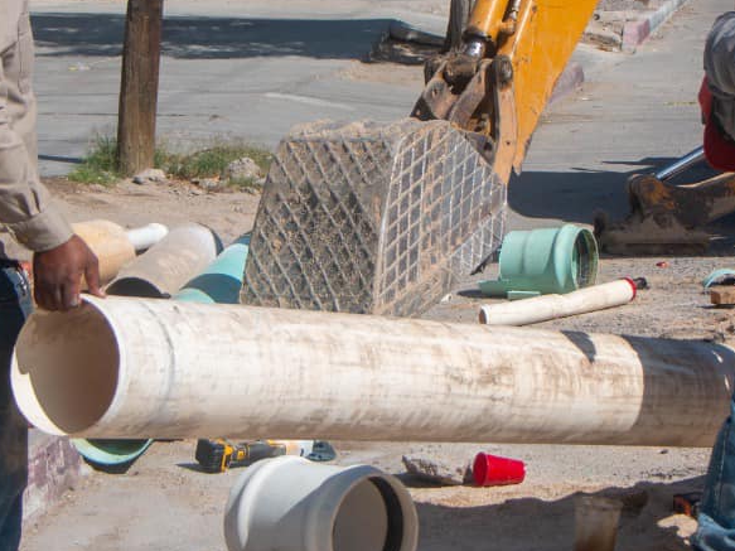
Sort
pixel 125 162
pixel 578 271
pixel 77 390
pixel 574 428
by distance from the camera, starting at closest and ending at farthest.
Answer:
pixel 77 390 < pixel 574 428 < pixel 578 271 < pixel 125 162

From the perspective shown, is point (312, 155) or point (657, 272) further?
point (657, 272)

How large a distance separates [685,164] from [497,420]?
7.29 metres

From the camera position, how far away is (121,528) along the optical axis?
526cm

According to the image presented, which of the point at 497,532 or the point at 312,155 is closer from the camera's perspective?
the point at 497,532

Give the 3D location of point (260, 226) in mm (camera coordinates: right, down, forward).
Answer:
(-398, -185, 6584)

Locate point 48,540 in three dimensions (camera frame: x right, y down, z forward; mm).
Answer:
(-910, 752, 5150)

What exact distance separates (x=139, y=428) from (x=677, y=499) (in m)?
1.90

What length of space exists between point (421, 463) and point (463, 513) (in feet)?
1.12

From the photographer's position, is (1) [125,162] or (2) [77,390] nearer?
(2) [77,390]

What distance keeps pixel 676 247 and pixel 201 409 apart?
19.5 feet

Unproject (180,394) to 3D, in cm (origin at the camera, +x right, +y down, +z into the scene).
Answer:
(-39, 25, 374)

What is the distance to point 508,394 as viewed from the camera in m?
4.40

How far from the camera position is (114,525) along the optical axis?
5293 mm

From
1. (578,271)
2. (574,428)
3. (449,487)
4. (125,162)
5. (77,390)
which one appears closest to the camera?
(77,390)

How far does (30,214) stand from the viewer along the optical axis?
329cm

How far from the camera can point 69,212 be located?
31.2ft

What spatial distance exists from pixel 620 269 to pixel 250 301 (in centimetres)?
298

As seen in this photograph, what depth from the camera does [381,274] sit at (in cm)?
617

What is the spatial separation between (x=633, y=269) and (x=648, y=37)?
16057 millimetres

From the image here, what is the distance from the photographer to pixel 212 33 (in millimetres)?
22106

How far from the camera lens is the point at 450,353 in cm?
435

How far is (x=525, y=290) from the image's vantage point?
8.19 m
